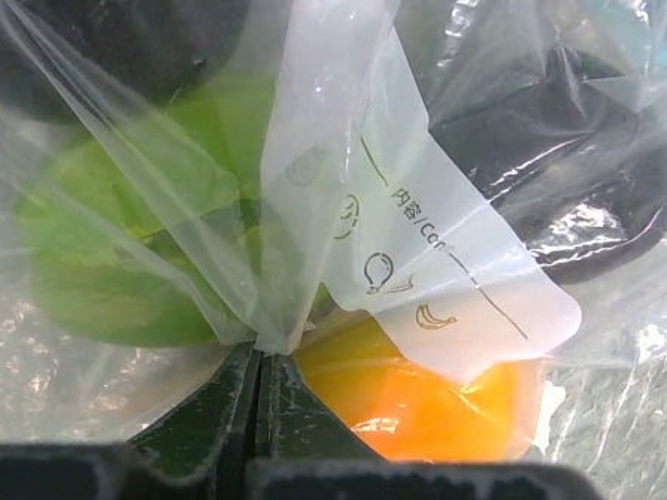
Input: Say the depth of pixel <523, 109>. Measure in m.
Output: Pixel <523, 109> sits 0.196 metres from the camera.
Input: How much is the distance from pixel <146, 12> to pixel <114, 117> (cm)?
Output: As the crow flies, pixel <146, 12> to pixel <114, 117> is 2.6 centimetres.
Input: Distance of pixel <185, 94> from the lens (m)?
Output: The camera sees pixel <185, 94> at a depth of 0.148 metres.
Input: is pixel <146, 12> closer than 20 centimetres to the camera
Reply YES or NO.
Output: YES.
